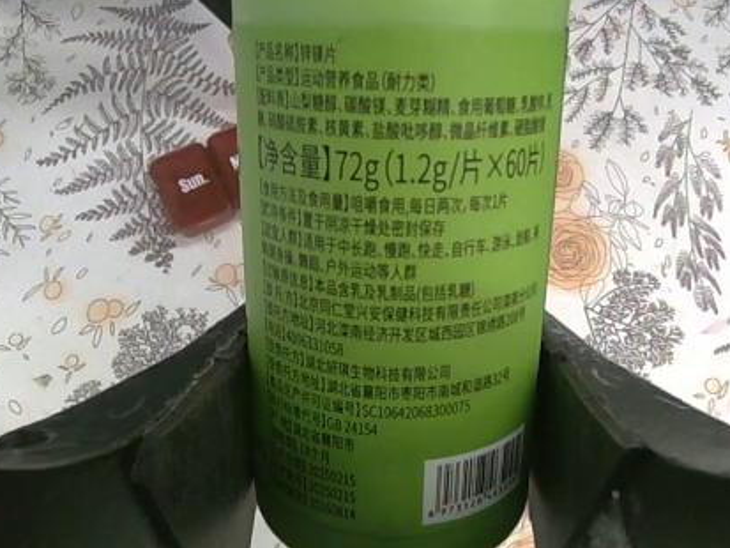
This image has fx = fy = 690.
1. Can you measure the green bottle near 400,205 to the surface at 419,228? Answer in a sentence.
Measured point to point, the green bottle near 400,205 and the surface at 419,228 are 0.4 cm apart.
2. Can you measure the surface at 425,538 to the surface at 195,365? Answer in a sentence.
Measured point to point, the surface at 425,538 and the surface at 195,365 are 4.3 cm apart.
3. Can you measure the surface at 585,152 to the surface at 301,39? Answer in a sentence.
Measured point to point, the surface at 585,152 and the surface at 301,39 are 29.3 cm apart.
